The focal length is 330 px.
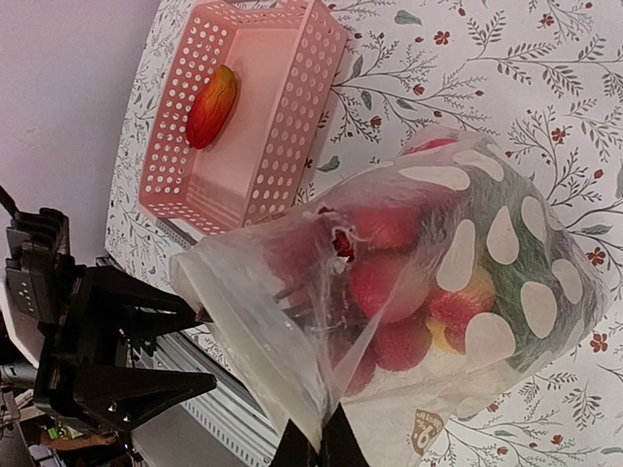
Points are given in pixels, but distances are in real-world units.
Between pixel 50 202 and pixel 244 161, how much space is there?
52.0 centimetres

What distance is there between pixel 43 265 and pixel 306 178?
283 millimetres

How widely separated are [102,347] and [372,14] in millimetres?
391

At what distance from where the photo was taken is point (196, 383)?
0.165m

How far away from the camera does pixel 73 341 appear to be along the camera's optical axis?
145 millimetres

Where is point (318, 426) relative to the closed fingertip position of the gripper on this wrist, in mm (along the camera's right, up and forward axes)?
(0, 6, -24)

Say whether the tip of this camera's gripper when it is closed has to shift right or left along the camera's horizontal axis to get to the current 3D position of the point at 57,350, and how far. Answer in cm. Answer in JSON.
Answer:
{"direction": "left", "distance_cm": 14.3}

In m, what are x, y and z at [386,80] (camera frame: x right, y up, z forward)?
(0.073, 0.150, 0.301)

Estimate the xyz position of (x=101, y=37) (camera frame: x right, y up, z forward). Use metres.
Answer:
(-0.451, 0.415, 0.525)

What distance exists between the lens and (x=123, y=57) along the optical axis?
0.583 meters

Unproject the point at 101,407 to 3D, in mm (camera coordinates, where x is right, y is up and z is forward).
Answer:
(-112, -93, 134)

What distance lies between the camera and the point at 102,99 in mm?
588

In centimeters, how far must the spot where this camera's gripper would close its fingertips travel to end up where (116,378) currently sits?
11.6

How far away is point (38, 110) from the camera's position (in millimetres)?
479

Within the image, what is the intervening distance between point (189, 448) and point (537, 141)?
28.69 inches

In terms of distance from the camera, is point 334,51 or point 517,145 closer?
point 517,145

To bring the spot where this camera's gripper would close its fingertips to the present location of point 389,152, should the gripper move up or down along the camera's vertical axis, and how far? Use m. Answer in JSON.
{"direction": "up", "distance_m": 0.128}

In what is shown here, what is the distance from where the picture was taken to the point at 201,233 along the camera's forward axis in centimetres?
37.6

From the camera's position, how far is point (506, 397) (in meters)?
0.245

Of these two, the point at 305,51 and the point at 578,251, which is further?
the point at 305,51

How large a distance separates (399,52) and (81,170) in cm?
68.4

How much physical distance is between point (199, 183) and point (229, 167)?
6.5cm

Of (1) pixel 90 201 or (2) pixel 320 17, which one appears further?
(1) pixel 90 201

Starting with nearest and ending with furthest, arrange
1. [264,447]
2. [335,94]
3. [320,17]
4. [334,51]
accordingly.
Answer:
[320,17] → [334,51] → [335,94] → [264,447]

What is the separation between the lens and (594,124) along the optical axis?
0.198 meters

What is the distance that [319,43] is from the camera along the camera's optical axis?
0.935 feet

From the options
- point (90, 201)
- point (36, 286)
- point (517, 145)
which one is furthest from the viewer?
point (90, 201)
